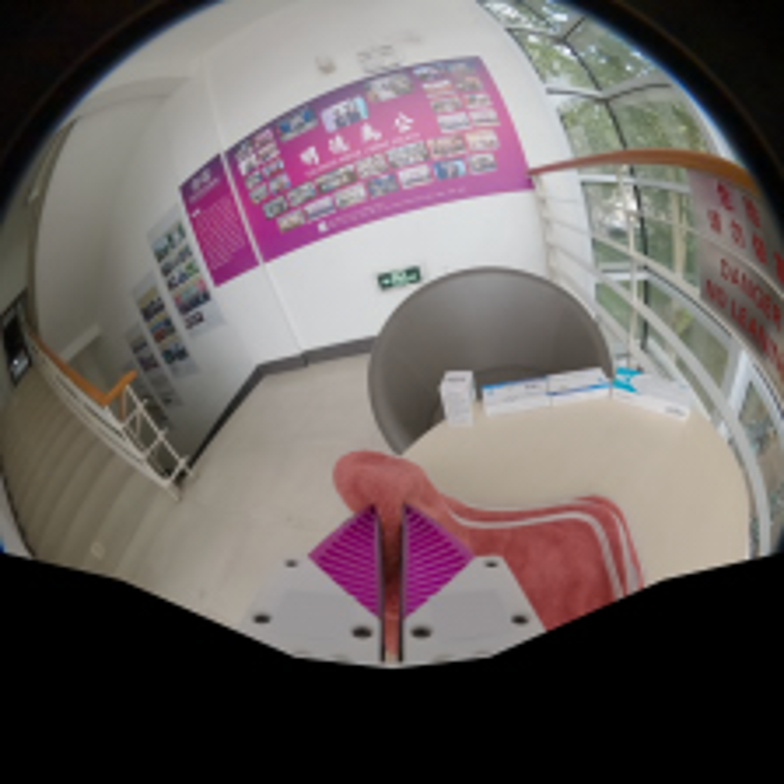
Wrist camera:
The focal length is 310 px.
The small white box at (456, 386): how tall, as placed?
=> 7.3 cm
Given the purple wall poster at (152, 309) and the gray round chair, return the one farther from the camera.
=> The purple wall poster
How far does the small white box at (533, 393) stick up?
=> 2.1 cm
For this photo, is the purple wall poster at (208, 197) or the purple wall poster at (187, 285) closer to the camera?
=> The purple wall poster at (208, 197)
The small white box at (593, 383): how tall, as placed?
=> 2.2 cm
